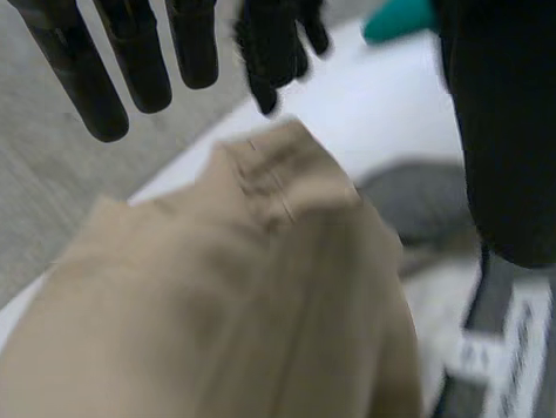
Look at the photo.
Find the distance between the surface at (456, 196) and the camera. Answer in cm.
Roughly 29.8 cm from the viewpoint.

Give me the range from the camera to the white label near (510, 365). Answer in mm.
About 188 mm from the camera.

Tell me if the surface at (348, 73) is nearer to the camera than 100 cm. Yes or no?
yes

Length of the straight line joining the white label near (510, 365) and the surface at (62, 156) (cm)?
Best guess: 62.6 cm.

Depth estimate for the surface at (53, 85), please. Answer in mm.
The surface at (53, 85) sits about 637 mm away.

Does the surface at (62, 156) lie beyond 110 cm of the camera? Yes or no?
no

